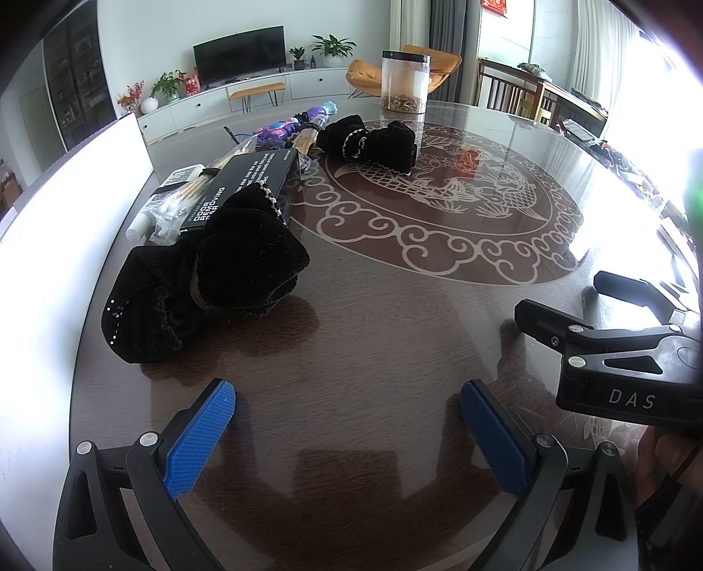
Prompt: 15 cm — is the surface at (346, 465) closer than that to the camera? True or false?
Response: True

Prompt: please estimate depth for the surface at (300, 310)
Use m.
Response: 0.145 m

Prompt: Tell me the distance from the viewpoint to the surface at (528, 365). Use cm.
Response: 12.2 cm

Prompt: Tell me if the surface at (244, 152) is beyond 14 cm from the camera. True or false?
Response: True

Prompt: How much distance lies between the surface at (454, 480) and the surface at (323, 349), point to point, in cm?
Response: 8.8 cm

